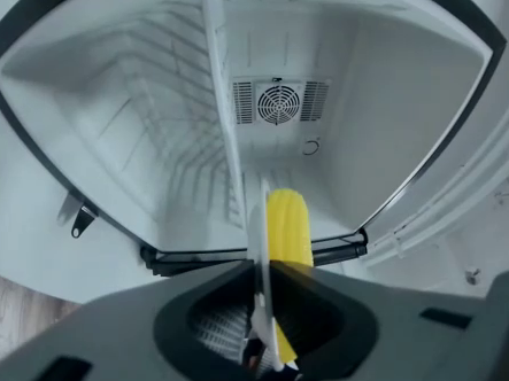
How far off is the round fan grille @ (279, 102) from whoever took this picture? About 30.7 cm.
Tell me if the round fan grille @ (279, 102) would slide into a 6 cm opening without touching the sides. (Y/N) N.
